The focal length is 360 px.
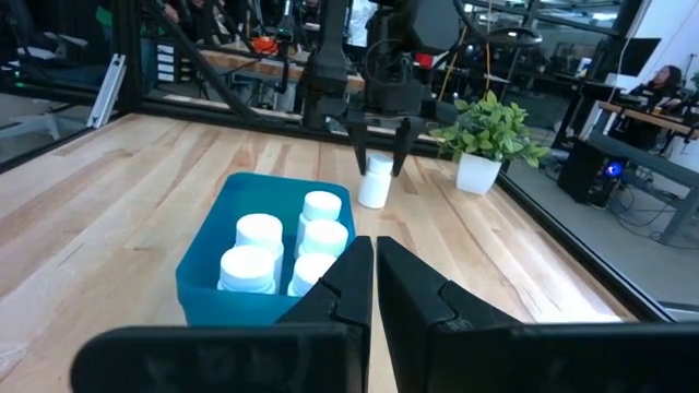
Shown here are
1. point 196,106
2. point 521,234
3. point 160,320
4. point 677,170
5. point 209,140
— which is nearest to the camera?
point 160,320

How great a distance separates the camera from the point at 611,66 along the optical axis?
347.7 centimetres

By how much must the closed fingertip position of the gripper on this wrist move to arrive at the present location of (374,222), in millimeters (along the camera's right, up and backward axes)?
(24, -16, -357)

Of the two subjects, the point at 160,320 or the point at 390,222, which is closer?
the point at 160,320

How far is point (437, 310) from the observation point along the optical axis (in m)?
0.062

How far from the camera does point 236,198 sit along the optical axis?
37.2 centimetres

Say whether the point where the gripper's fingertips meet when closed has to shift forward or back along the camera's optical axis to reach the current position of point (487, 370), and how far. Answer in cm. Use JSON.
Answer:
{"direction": "back", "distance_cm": 7.0}

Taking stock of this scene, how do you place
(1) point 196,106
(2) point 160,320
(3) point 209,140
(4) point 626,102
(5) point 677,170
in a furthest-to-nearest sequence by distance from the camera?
(4) point 626,102 → (5) point 677,170 → (1) point 196,106 → (3) point 209,140 → (2) point 160,320

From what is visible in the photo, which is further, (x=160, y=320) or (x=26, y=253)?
(x=26, y=253)

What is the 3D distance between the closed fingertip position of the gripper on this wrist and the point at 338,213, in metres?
0.232

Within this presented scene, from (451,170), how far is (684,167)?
291.3 centimetres

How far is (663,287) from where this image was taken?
2.109 meters

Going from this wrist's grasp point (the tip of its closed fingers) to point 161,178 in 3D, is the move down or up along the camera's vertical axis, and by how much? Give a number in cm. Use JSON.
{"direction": "up", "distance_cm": 4.1}

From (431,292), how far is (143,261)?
327mm

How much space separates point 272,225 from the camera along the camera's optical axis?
273mm

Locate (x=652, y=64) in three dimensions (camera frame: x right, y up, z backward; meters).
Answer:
(2.967, 1.271, -3.421)

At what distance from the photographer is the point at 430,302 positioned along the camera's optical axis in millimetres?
65

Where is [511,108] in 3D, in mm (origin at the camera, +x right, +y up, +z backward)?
(261, 139, -563)

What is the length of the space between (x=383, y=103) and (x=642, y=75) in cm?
421.6

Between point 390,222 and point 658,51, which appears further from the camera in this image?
point 658,51

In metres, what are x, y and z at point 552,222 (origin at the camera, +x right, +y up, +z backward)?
(0.306, -0.040, -0.528)

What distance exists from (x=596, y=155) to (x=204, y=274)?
3580 mm

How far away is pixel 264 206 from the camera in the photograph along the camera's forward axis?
38.1 cm

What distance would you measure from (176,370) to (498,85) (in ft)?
15.161

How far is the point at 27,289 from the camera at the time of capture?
0.272 m

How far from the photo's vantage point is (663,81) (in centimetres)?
320.3

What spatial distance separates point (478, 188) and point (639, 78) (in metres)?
3.958
